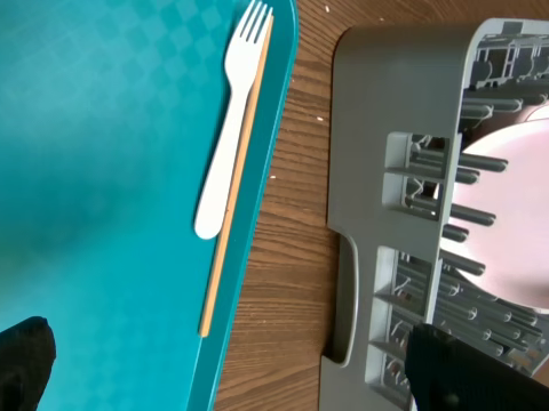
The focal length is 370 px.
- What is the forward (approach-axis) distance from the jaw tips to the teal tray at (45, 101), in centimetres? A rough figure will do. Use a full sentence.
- For the fingertips to be even with the teal tray at (45, 101), the arm must advance 13 centimetres.
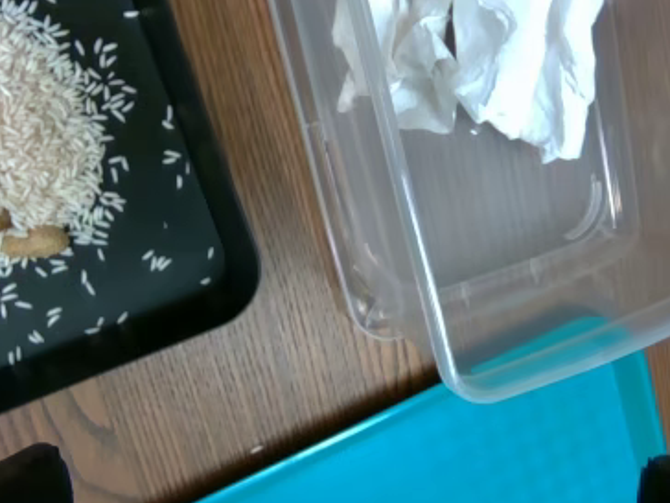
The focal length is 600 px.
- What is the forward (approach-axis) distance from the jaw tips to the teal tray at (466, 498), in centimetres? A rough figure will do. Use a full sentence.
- For the fingertips to be even with the teal tray at (466, 498), the arm must advance 19 centimetres.
